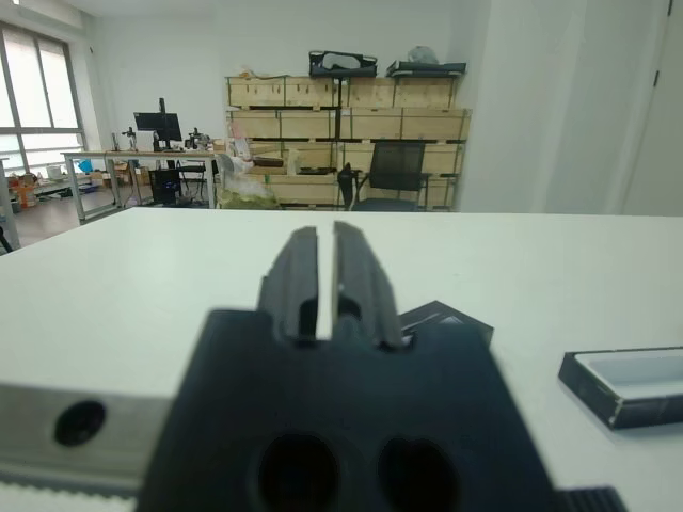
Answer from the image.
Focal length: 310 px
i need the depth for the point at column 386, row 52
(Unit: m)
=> 2.92 meters
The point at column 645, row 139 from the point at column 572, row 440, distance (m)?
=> 2.89 meters
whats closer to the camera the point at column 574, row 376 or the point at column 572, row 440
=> The point at column 572, row 440
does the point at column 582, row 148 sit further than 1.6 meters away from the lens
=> Yep
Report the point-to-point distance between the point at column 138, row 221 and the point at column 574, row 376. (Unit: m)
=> 0.74 meters
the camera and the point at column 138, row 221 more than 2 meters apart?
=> Nope
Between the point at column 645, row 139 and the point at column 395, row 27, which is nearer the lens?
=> The point at column 645, row 139
